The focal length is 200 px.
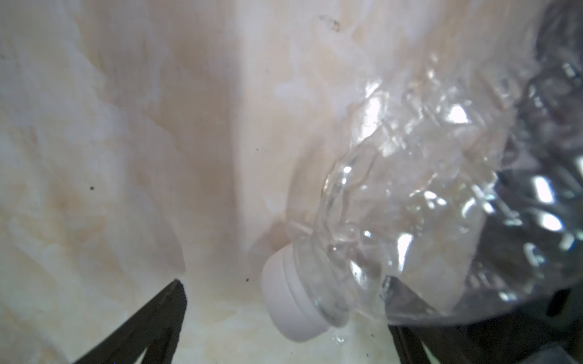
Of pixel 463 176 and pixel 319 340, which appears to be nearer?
pixel 463 176

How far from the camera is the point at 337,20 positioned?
74mm

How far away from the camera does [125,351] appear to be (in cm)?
6.2

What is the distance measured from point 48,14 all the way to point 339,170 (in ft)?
0.41

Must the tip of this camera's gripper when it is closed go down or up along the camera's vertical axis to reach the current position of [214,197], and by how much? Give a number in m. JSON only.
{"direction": "up", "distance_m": 0.040}

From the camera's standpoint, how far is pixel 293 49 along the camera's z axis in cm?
7.7

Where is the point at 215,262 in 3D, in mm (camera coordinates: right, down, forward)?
(-34, 42, 102)

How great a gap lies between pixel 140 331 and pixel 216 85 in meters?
0.09

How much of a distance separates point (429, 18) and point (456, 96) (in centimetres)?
2.9

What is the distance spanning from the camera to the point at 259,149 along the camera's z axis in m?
0.09

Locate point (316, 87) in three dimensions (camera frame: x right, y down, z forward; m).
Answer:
(0.013, -0.031, 0.080)

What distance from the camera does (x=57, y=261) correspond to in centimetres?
10.6

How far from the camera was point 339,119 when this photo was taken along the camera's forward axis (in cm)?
8.2

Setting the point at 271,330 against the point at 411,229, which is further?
the point at 271,330

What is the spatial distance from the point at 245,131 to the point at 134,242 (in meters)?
0.08

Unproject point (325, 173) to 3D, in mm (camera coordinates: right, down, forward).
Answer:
(18, 0, 88)

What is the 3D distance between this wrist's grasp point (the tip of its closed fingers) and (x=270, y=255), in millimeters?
15

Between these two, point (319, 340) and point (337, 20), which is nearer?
point (337, 20)

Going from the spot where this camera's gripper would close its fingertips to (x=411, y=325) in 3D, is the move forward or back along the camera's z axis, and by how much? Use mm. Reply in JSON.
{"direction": "back", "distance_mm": 19}

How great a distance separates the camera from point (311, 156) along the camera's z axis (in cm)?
8.7

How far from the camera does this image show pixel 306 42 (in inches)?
2.98

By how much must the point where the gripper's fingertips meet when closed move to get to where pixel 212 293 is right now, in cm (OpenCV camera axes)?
(-3.6, 0.9, 1.3)

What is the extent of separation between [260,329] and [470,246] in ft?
0.37

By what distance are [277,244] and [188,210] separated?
45mm

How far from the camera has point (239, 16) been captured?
74mm
